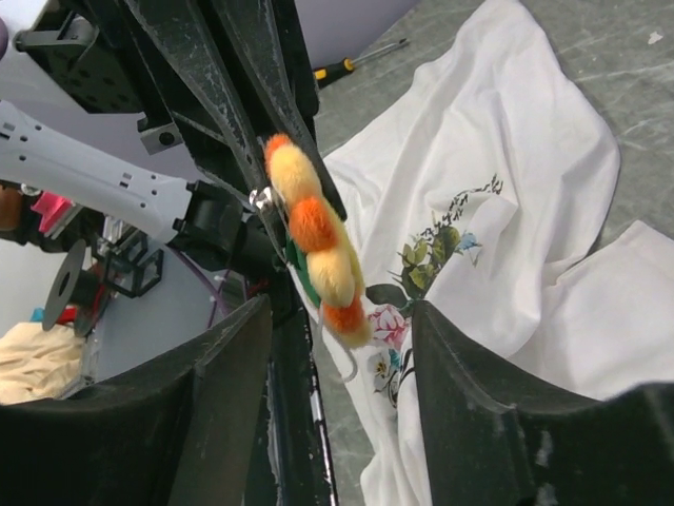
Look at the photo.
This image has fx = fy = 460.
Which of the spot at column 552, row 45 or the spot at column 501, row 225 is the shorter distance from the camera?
The spot at column 501, row 225
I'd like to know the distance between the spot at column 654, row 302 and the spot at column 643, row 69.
Roughly 215 millimetres
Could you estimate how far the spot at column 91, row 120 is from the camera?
Roughly 713 millimetres
